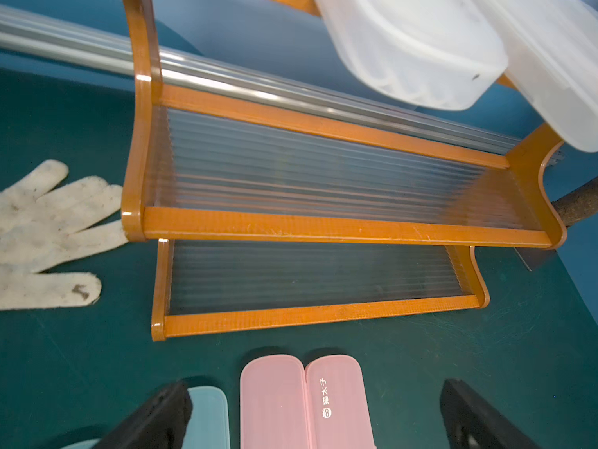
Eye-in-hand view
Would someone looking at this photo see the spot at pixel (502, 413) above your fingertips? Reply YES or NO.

NO.

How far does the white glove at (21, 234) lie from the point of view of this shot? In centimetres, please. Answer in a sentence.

Relative to the camera, the white glove at (21, 234) sits at a depth of 27.4cm.

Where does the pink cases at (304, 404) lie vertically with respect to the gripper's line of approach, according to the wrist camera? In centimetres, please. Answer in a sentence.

Seen from the wrist camera, the pink cases at (304, 404) sit off the gripper axis vertically, at 20.1cm down.

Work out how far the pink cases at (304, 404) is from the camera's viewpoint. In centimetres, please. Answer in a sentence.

The picture puts the pink cases at (304, 404) at a depth of 29.2cm.

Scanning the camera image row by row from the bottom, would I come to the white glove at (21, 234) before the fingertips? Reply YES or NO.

NO.

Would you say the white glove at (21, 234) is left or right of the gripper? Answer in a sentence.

To center on the white glove at (21, 234), the arm must translate left.

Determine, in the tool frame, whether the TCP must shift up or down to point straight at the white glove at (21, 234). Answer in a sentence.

To aim directly at the white glove at (21, 234), the end effector must shift, in its own frame, down.

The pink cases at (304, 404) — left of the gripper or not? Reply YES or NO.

YES.

